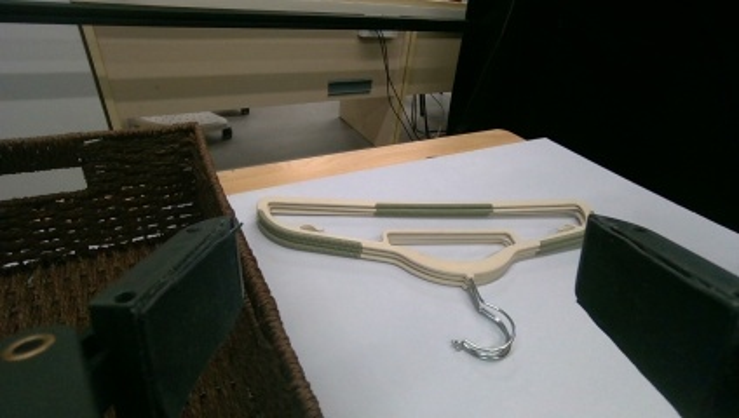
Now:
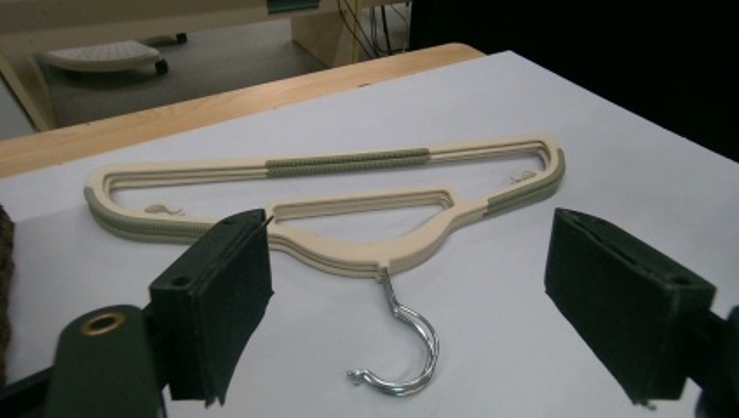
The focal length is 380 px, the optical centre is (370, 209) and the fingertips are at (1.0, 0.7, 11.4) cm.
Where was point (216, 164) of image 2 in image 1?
[341, 202]
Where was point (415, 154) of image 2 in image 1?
[482, 207]
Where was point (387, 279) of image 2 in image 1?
[473, 286]
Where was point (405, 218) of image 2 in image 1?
[478, 250]
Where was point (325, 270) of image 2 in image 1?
[426, 279]
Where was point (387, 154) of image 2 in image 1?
[461, 205]
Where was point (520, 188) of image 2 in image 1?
[563, 236]
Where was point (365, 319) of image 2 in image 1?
[458, 311]
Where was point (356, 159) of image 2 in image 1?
[439, 207]
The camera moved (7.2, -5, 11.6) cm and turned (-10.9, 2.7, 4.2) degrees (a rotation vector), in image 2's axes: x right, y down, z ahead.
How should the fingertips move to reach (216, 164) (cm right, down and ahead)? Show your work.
Match in image 1: (341, 202)
Lens distortion: small
With the camera's turn undone = (341, 202) rotated by (10.9, -2.7, -4.2) degrees = (319, 131)
Parallax in x = 319 − 216 = 103 px
Pixels from centre = 319 − 370 = -51 px
Depth = (focal length × move right − pixels from centre × move ahead) / parallax = (380 × 7.2 − (-51) × 11.6) / 103 = (2736 − (-591.6)) / 103 = 3327.6 / 103 = 32.3 cm
Right of the camera = (x − centre x) × depth / focal length = (216 − 370) × 32.3 / 380 = -13.1 cm
Down from the camera = (y − centre y) × depth / focal length = (164 − 209) × 32.3 / 380 = -3.8 cm
Offset = (right, down, depth) − fingertips = (-13.1, -3.8, 32.3) − (1.0, 0.7, 11.4) = (-14.1, -4.5, 20.9) cm
Between the fingers? no
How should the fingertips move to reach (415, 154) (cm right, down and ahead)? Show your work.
Match in image 1: (482, 207)
Lens distortion: small
With the camera's turn undone = (482, 207) rotated by (10.9, -2.7, -4.2) degrees = (462, 127)
Parallax in x = 462 − 415 = 47 px
Pixels from centre = 462 − 370 = 92 px
Depth = (focal length × move right − pixels from centre × move ahead) / parallax = (380 × 7.2 − 92 × 11.6) / 47 = (2736 − 1067.2) / 47 = 1668.8 / 47 = 35.5 cm
Right of the camera = (x − centre x) × depth / focal length = (415 − 370) × 35.5 / 380 = 4.2 cm
Down from the camera = (y − centre y) × depth / focal length = (154 − 209) × 35.5 / 380 = -5.1 cm
Offset = (right, down, depth) − fingertips = (4.2, -5.1, 35.5) − (1.0, 0.7, 11.4) = (3.2, -5.8, 24.1) cm
Between the fingers? no
